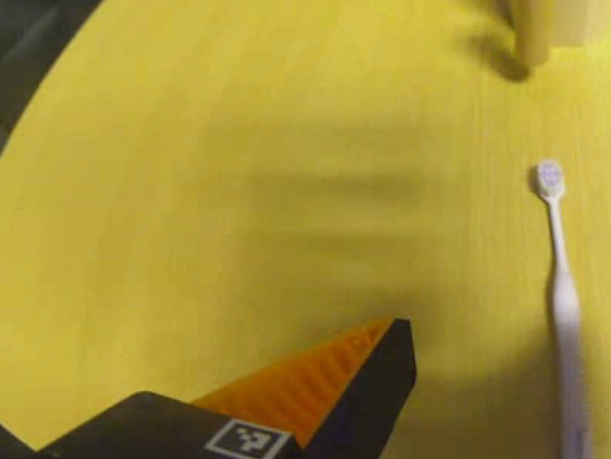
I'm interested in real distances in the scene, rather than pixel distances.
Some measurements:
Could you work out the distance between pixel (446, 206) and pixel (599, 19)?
166 millimeters

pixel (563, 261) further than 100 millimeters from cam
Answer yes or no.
yes

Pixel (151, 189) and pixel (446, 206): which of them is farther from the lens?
pixel (151, 189)

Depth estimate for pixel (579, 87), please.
242 millimeters

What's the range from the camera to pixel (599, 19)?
234 millimeters

